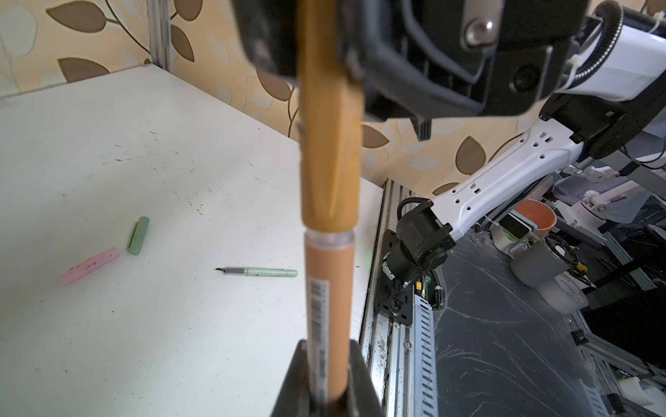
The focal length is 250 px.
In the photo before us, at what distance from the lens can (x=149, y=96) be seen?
0.571m

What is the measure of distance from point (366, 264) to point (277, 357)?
232mm

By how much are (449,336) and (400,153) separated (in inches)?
17.20

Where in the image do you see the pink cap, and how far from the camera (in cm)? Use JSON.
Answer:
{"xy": [89, 266], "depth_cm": 30.0}

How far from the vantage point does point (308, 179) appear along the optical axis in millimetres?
51

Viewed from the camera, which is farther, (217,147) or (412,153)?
(412,153)

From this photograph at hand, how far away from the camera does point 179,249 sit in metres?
0.365

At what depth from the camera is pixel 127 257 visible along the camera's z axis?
1.081 ft

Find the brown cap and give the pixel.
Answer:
(330, 144)

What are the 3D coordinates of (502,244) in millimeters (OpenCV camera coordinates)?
(470, 94, 700)

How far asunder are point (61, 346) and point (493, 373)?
0.602 meters

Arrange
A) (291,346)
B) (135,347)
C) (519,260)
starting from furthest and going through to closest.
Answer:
(519,260) → (291,346) → (135,347)

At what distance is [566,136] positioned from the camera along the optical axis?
33.4 centimetres

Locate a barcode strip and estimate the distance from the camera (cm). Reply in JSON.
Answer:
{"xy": [317, 299], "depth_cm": 5.8}

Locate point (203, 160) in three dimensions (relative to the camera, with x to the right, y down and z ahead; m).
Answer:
(-0.264, -0.090, 0.502)

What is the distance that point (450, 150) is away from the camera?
0.661 m

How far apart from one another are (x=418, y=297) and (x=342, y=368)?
0.460 m

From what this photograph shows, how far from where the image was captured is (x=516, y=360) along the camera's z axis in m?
0.469

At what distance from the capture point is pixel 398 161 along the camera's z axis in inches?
28.05

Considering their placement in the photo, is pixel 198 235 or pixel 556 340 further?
pixel 556 340
